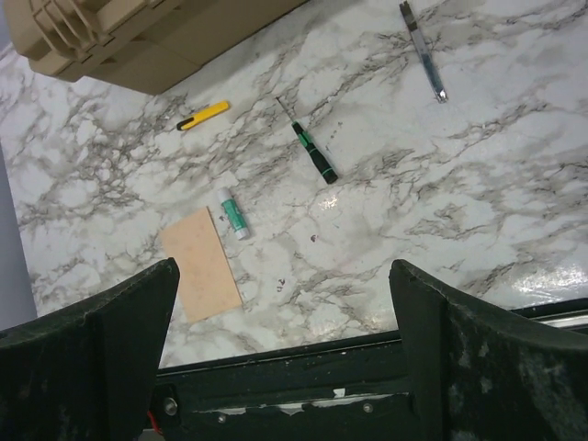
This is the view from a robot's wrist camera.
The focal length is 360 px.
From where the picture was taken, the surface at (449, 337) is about 92 millimetres away.
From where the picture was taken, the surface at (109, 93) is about 643 millimetres away.
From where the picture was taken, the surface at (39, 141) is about 730 millimetres away.
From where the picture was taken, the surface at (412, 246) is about 441 millimetres away.
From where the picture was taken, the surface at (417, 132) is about 434 millimetres away.
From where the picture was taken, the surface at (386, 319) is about 456 millimetres away.
